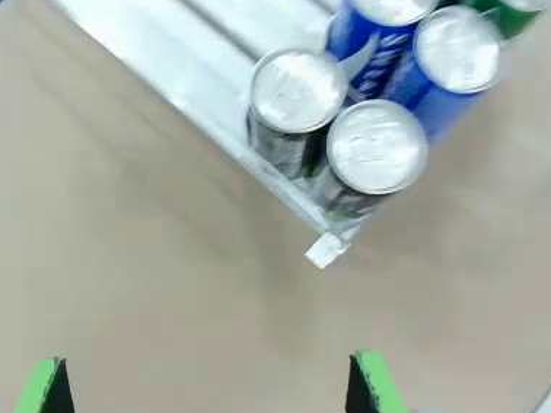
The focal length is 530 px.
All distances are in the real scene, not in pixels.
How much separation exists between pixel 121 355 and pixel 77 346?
36mm

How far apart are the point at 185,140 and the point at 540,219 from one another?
0.303 metres

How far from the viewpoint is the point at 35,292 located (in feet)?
1.251

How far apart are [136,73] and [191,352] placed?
22.8 centimetres

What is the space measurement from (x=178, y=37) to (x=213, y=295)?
21.0cm

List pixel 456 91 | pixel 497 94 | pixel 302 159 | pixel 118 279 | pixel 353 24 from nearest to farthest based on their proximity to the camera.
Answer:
1. pixel 456 91
2. pixel 353 24
3. pixel 302 159
4. pixel 118 279
5. pixel 497 94

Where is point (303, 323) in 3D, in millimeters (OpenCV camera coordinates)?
(22, 87, 388)

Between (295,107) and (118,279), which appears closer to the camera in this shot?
(295,107)

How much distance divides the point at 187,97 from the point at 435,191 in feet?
0.692

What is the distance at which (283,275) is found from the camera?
39.3 cm

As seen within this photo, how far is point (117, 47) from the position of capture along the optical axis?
408 mm

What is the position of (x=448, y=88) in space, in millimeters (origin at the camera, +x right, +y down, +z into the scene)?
(94, -63, 269)

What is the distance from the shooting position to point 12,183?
393mm

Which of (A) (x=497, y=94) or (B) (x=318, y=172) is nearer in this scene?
(B) (x=318, y=172)

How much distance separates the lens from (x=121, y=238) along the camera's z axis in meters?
0.391

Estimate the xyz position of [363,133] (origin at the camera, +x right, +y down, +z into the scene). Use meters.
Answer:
(0.048, -0.039, 0.281)

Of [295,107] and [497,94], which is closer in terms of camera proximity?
[295,107]

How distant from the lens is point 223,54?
41.1cm

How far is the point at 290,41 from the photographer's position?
0.415 m

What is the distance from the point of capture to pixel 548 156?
41.7cm

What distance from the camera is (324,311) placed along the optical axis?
39.0cm

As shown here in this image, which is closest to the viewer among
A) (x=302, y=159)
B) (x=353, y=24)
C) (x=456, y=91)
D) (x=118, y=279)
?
(x=456, y=91)

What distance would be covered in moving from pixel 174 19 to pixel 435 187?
25.4 cm
